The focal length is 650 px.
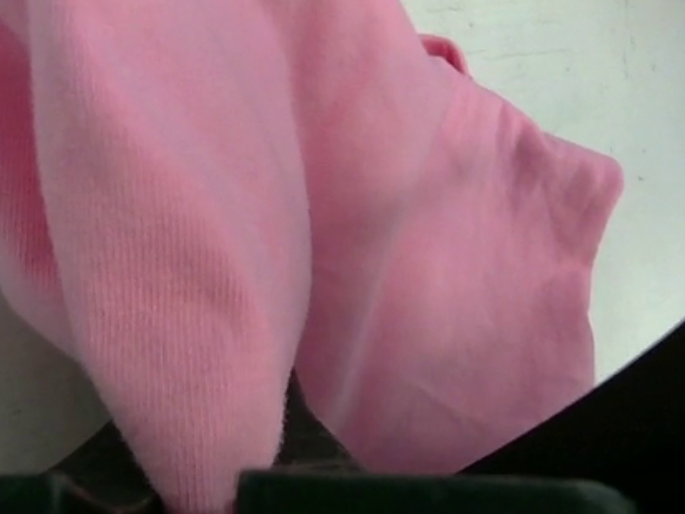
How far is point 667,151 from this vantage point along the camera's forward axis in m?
0.48

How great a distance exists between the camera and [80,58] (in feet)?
0.29

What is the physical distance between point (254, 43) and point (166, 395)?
99mm

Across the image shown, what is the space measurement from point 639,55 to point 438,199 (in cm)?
29.2

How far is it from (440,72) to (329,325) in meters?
0.10

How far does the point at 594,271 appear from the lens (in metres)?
0.36

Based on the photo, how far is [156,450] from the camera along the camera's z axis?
0.08 metres

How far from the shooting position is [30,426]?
11.8cm

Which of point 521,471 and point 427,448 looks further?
point 427,448

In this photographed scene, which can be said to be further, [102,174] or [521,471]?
[521,471]

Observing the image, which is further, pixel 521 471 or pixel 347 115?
pixel 347 115

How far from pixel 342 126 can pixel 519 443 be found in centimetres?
9.1

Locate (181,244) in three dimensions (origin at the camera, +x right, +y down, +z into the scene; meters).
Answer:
(-0.021, -0.002, 0.082)

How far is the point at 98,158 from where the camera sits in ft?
0.27

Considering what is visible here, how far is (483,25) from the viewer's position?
277mm

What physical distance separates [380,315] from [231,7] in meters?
0.09

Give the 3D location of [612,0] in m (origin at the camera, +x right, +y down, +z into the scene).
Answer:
(0.155, -0.148, 0.406)

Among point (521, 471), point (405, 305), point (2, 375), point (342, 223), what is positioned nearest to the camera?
point (2, 375)

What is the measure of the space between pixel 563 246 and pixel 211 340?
0.24m

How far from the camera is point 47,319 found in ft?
0.34

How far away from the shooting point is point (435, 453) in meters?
0.20

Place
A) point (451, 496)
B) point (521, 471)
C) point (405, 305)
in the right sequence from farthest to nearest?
1. point (405, 305)
2. point (521, 471)
3. point (451, 496)

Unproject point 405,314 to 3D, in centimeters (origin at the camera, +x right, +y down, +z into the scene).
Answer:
(1.8, 1.7, 19.7)
